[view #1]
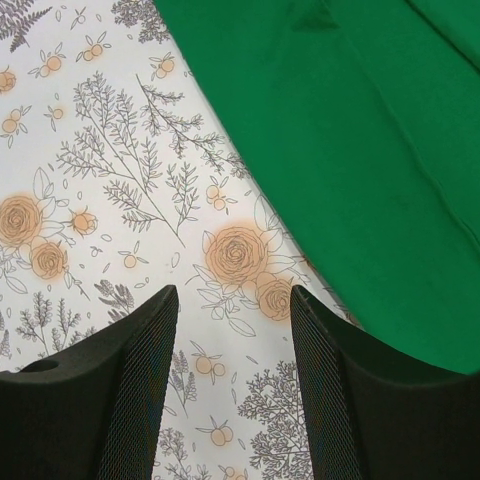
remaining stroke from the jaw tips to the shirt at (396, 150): 0.132 m
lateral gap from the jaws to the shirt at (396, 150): Right by 0.106 m
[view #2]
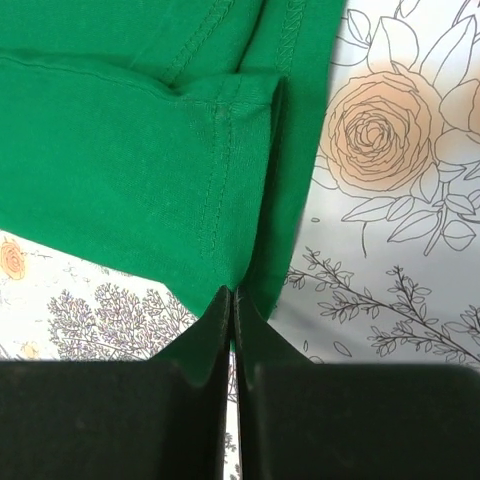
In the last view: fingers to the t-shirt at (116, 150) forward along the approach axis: 0.070 m
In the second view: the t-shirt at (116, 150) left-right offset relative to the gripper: Left by 0.055 m
